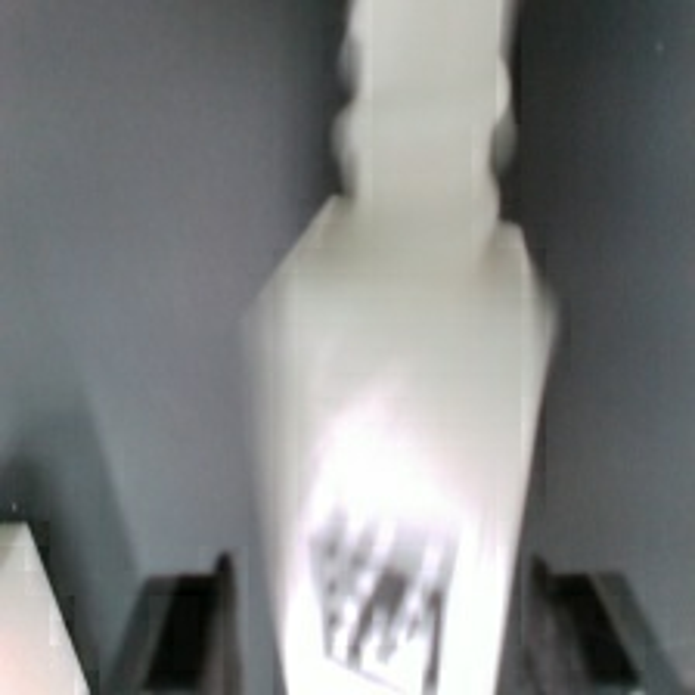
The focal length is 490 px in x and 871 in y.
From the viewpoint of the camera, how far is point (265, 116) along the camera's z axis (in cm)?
9.9

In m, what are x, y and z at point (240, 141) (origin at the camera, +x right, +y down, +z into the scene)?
(-0.023, -0.023, 0.101)

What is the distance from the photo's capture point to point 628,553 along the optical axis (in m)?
0.12

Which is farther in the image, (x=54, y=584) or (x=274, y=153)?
(x=54, y=584)

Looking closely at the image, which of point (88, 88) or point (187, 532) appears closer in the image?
point (88, 88)

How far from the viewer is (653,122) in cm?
8.9

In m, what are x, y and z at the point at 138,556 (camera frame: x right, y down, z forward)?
(-0.063, 0.036, 0.145)

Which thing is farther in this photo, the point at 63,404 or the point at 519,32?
the point at 63,404

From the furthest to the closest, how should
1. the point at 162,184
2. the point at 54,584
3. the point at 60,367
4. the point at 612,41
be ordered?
the point at 54,584
the point at 60,367
the point at 162,184
the point at 612,41

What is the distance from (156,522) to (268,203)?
69 millimetres

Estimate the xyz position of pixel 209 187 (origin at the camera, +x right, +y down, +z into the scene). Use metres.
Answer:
(-0.031, -0.019, 0.106)

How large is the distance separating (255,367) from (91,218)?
0.04 metres

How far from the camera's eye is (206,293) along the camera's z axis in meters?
0.11

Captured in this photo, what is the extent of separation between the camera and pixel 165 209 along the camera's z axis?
0.11 metres

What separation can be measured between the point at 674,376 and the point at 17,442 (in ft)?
0.55

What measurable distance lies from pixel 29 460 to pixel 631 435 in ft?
0.51

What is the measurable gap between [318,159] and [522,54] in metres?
0.04

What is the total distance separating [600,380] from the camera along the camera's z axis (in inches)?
4.17

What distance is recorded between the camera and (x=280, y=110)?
0.322ft

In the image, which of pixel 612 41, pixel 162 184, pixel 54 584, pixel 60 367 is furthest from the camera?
pixel 54 584

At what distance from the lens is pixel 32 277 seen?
120 millimetres

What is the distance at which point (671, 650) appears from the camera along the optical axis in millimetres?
126
